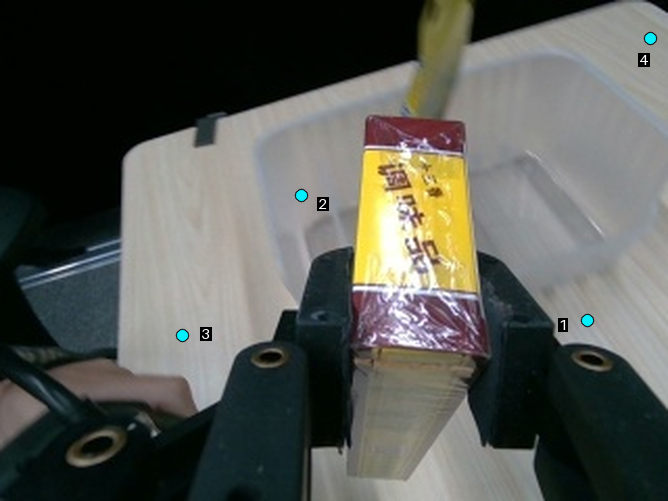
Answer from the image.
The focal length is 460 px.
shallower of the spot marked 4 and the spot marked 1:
the spot marked 1
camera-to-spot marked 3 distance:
33.4 cm
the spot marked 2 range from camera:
35.6 cm
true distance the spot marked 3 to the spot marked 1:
27.9 cm
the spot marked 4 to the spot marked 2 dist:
40.8 cm
